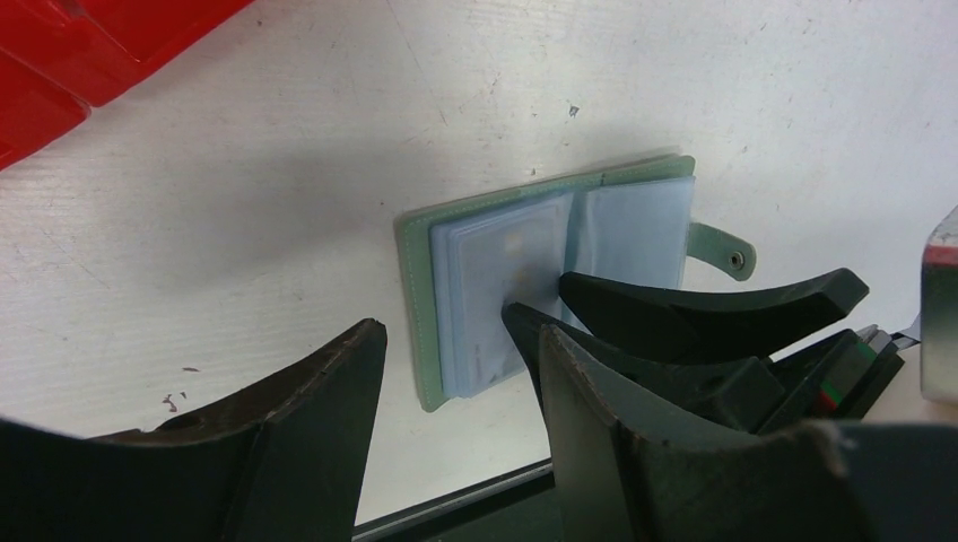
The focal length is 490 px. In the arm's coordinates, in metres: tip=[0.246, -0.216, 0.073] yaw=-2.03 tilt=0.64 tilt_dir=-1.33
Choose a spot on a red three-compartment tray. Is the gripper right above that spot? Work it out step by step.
Red three-compartment tray: at (85, 47)
Spot straight below the gripper: (385, 252)
Gap right in the picture ≈ -0.072 m
Gap up in the picture ≈ 0.080 m
Picture right, in the arm's axes = (cos(yaw), sin(yaw)) = (cos(-2.03), sin(-2.03)) = (-0.443, -0.896)
Picture up, in the arm's axes = (-sin(yaw), cos(yaw)) = (0.896, -0.443)
Move = gap right × picture right + gap up × picture up = -0.072 × (-0.443, -0.896) + 0.080 × (0.896, -0.443) = (0.104, 0.029) m
Target = tip + move = (0.246, -0.216) + (0.104, 0.029) = (0.350, -0.187) m
Length of the move = √(0.104² + 0.029²) = 0.108 m
Lined up (within 0.02 m)? 0.108 ≥ 0.02, so no
